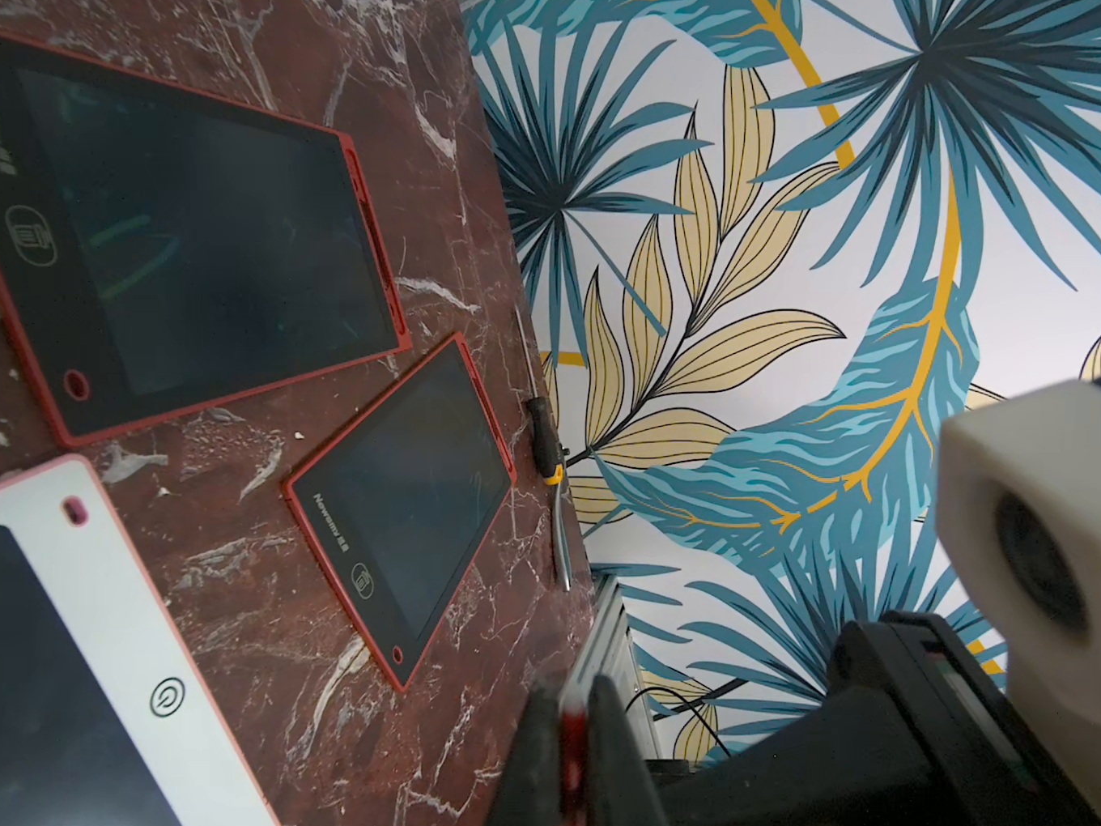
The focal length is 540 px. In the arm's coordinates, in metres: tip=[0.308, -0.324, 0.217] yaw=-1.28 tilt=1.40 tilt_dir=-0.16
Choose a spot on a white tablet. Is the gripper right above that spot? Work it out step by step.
White tablet: at (14, 737)
Going straight down, the gripper lands at: (571, 697)
Offset right in the image ≈ 0.017 m, after correcting for the viewing angle (in raw pixels, the point is left of the landing spot)
Offset up in the image ≈ 0.002 m
Image right, in the arm's axes = (cos(yaw), sin(yaw)) = (cos(-1.28), sin(-1.28)) = (0.287, -0.958)
Image up, in the arm's axes = (-sin(yaw), cos(yaw)) = (0.958, 0.287)
Move = offset right * image right + offset up * image up = 0.017 * (0.287, -0.958) + 0.002 * (0.958, 0.287) = (0.007, -0.016) m
Target = tip + move = (0.308, -0.324) + (0.007, -0.016) = (0.315, -0.340) m
Length of the move = sqrt(0.007^2 + (-0.016)^2) = 0.017 m
Lined up (within 0.02 m)? 0.017 < 0.02, so yes
